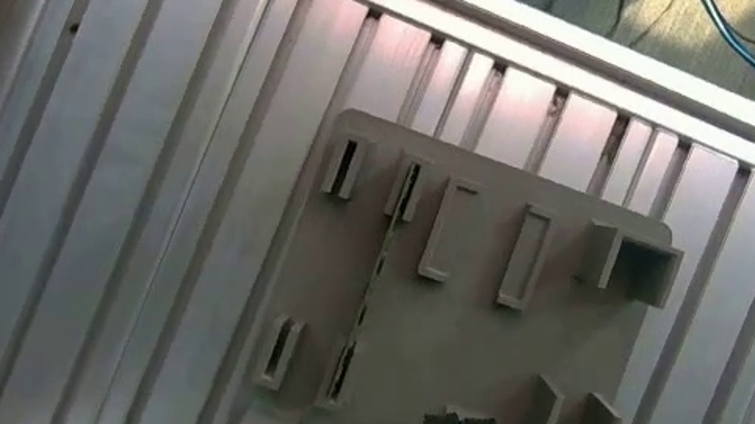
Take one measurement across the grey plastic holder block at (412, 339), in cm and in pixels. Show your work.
Real span: about 20.2 cm
Opposite edges: (270, 289), (616, 411)
Apparent span = sqrt((616 - 270)^2 + (411 - 289)^2) = 367 px
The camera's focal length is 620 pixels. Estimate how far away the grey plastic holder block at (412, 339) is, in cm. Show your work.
Depth = focal length * real span / apparent span = 620 * 20.2 / 367 = 34.1 cm
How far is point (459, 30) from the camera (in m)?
0.362
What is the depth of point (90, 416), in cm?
35.9
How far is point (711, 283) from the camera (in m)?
0.369
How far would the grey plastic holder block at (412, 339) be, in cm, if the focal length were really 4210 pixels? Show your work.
Depth = focal length * real span / apparent span = 4210 * 20.2 / 367 = 231.7 cm
